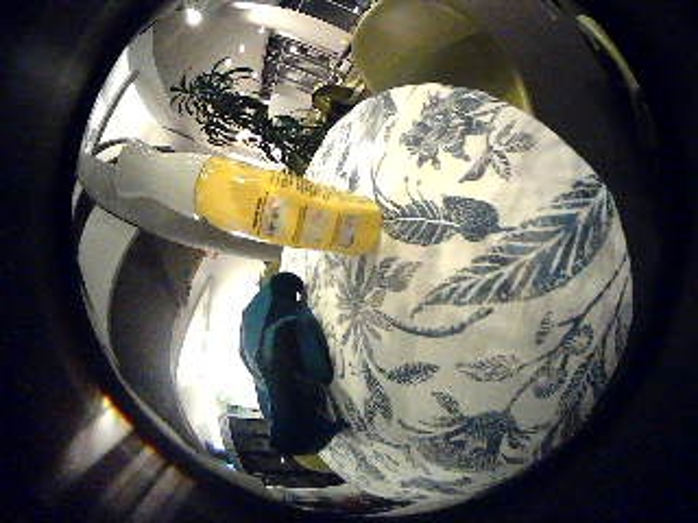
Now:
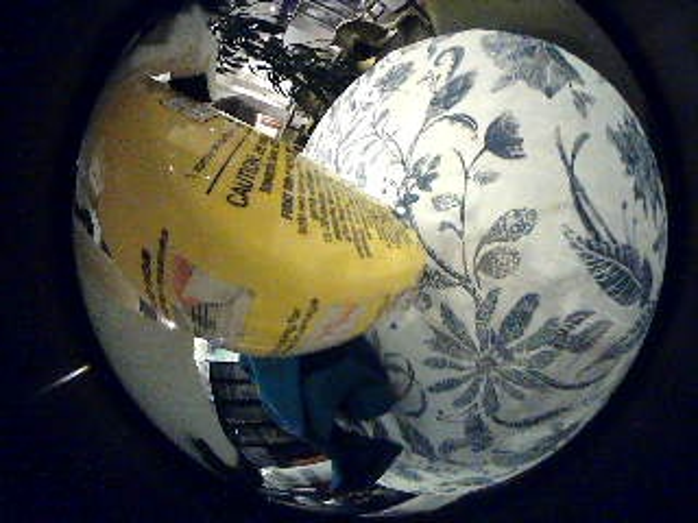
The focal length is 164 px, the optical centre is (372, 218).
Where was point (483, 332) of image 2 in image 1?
[349, 285]
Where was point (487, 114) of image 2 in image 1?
[351, 167]
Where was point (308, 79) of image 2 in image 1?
[295, 146]
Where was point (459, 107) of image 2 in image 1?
[343, 167]
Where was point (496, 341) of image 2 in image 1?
[356, 290]
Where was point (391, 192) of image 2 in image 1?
hidden
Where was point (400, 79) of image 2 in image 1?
[329, 152]
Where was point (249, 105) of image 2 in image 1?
hidden
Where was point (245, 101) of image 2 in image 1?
hidden
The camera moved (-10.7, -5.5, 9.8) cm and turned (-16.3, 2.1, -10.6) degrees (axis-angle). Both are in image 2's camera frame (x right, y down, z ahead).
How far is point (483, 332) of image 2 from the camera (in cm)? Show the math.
In image 1: (349, 285)
Lens distortion: too large to triangulate
Depth ≈ 7.7 cm
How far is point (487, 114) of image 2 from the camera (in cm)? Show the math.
In image 1: (351, 167)
Lens distortion: too large to triangulate
Depth ≈ 9.6 cm
